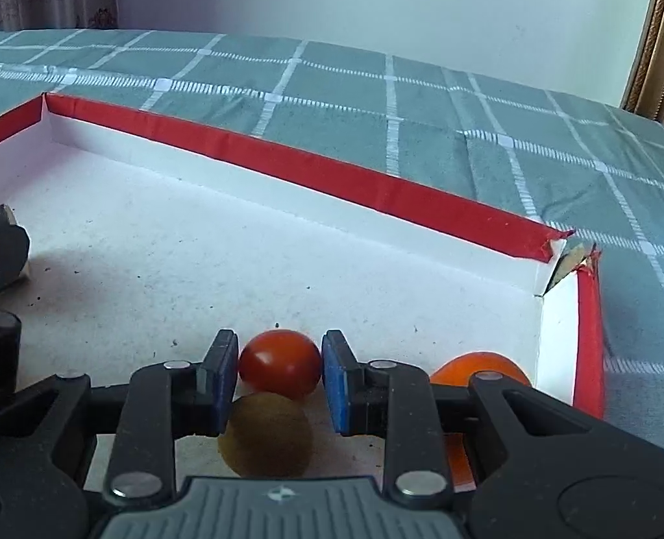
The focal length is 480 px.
Tell me the distance from the viewpoint to point [340, 365]. In cm, please. Tell me briefly. -> Maybe 11.4 centimeters.
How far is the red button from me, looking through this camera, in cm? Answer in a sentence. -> I can't answer that: there isn't a red button in the photo.
Locate a red tomato with one point. -> [280, 363]
Give the depth of the blurred olive-brown fruit relative to the camera. In cm, please. Tell me briefly. -> Looks like 13.2 centimeters.
